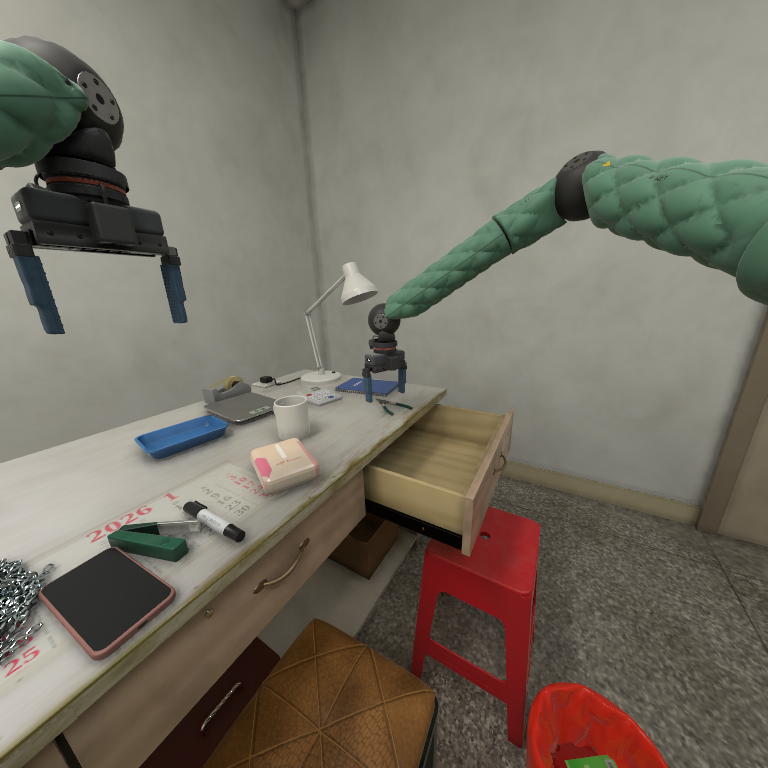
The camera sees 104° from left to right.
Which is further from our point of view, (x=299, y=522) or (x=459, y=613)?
(x=459, y=613)

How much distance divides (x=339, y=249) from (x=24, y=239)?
6.259ft

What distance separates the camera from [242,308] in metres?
1.70

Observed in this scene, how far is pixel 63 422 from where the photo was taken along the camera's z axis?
112.9cm

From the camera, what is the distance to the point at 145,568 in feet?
1.26

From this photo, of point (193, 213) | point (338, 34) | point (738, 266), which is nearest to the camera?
point (738, 266)

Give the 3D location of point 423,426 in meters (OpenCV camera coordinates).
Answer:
(0.149, 0.160, 1.119)

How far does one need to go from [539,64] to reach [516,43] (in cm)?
14.5

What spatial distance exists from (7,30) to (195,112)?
22.34 inches

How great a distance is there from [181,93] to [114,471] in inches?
65.61

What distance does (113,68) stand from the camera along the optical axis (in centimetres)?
112.6

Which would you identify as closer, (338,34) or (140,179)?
(140,179)

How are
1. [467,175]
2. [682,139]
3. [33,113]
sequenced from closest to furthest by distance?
1. [33,113]
2. [682,139]
3. [467,175]

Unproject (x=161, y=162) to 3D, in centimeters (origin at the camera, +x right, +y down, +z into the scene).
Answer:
(-96.8, -96.3, 128.9)

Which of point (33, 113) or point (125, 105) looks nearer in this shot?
point (33, 113)

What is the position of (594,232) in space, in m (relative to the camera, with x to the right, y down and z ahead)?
(0.937, -0.675, 1.319)

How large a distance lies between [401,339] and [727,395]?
1543mm

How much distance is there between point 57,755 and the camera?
277 mm

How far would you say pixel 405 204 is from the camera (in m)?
1.71

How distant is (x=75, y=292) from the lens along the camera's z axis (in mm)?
1114

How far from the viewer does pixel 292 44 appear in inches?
69.24

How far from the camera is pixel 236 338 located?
168.7 centimetres

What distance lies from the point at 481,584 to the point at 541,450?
1.19 m
